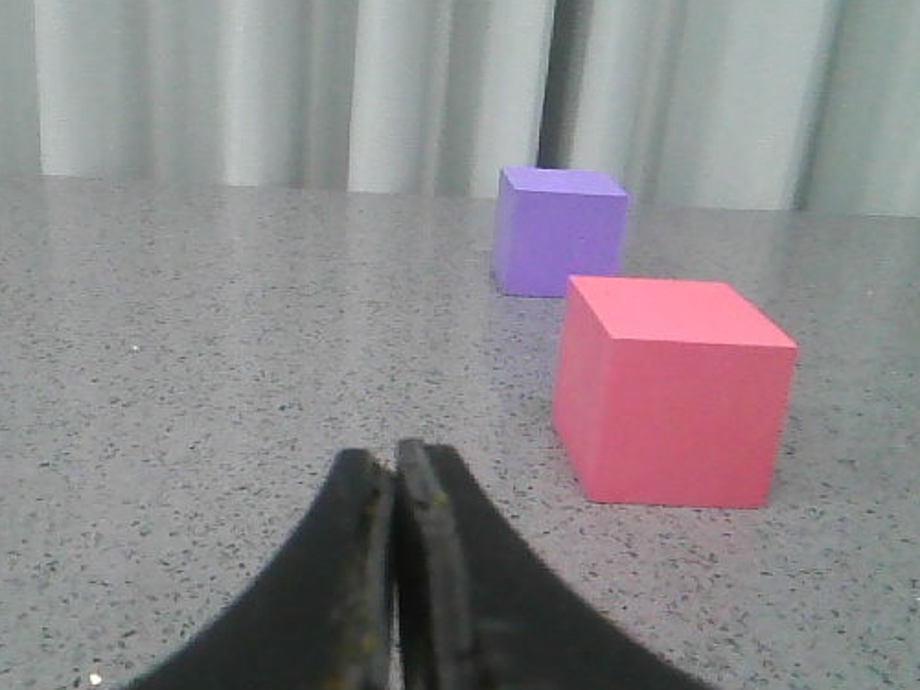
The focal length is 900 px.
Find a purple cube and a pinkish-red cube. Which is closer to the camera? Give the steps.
Purple cube: at (560, 218), depth ~ 48.2 cm
Pinkish-red cube: at (674, 370), depth ~ 28.8 cm
Compare the depths: 28.8 < 48.2
Answer: pinkish-red cube
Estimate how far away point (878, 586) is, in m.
0.272
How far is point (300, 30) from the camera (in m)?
0.689
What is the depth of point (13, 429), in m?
0.326
